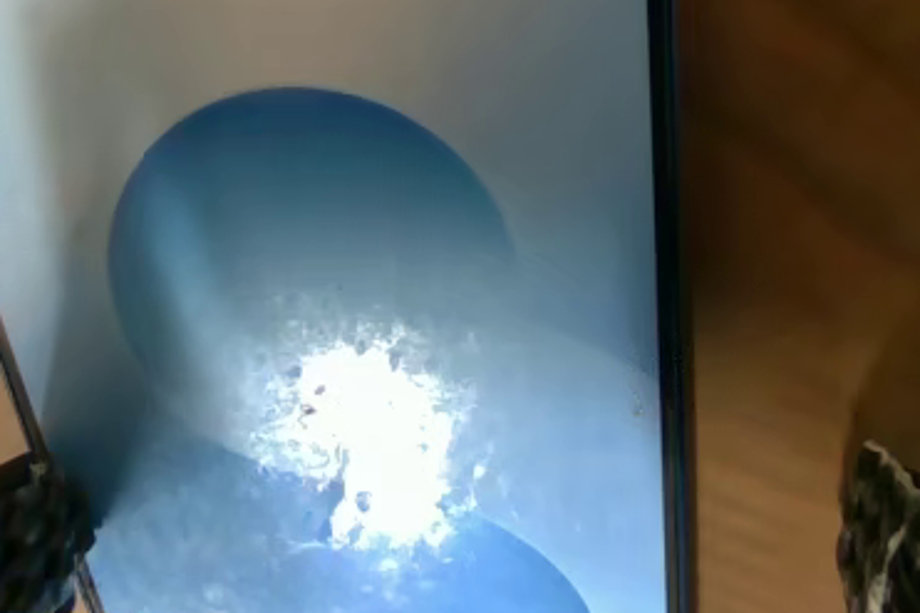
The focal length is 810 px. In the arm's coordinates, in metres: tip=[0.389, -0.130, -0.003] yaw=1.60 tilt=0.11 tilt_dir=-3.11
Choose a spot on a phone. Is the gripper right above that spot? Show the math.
Phone: at (271, 1)
Where the gripper would land: (459, 509)
Offset right in the picture: about -0.018 m
Offset up in the picture: about 0.058 m
Picture right, in the arm's axes = (cos(yaw), sin(yaw)) = (cos(1.60), sin(1.60)) = (-0.029, 1.000)
Picture up, in the arm's axes = (-sin(yaw), cos(yaw)) = (-1.000, -0.029)
Move = offset right * picture right + offset up * picture up = -0.018 * (-0.029, 1.000) + 0.058 * (-1.000, -0.029) = (-0.057, -0.020) m
Goal = tip + move = (0.389, -0.130) + (-0.057, -0.020) = (0.332, -0.150) m
Distance to move = sqrt((-0.057)^2 + (-0.020)^2) = 0.060 m
Lined up (within 0.02 m)? 0.060 >= 0.02, so no
